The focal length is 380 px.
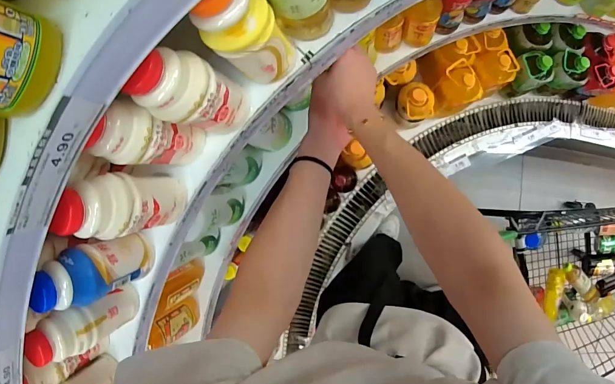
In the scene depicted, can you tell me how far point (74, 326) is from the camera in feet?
1.133

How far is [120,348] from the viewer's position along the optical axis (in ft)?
1.592

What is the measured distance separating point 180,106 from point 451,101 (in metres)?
0.725

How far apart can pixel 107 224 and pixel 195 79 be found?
0.154 m

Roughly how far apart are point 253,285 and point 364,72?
1.010 ft

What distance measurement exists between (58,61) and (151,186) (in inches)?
8.87

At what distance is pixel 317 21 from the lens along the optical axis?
38.7cm

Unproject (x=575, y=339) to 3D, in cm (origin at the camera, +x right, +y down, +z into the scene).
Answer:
(86.9, 44.8, 90.8)

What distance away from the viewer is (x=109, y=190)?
12.52 inches

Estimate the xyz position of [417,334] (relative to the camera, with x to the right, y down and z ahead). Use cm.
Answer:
(17.3, 22.0, 53.8)

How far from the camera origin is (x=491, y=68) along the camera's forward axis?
0.806 metres

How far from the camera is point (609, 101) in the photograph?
2.925 ft

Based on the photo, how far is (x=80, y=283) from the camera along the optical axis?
324 millimetres

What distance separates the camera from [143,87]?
265 millimetres

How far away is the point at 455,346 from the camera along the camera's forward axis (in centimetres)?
50.4

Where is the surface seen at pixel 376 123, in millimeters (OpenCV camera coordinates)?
(85, -86, 454)
